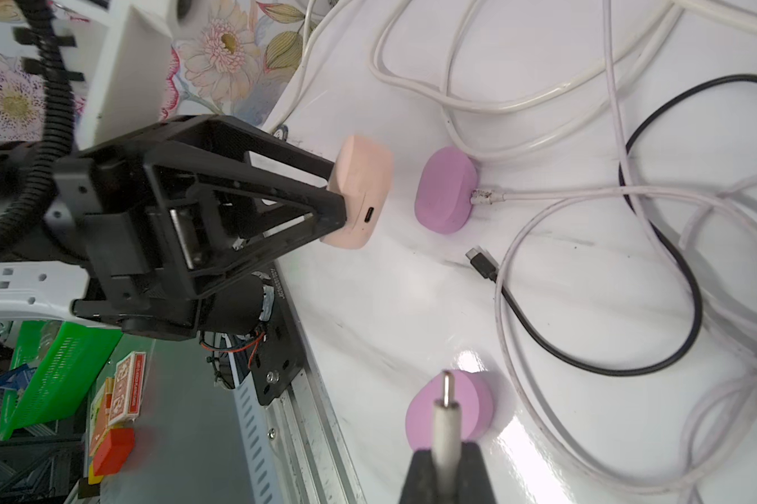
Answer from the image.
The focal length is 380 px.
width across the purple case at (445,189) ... 4.2 cm
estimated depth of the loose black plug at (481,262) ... 25.7 cm
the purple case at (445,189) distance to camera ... 27.0 cm
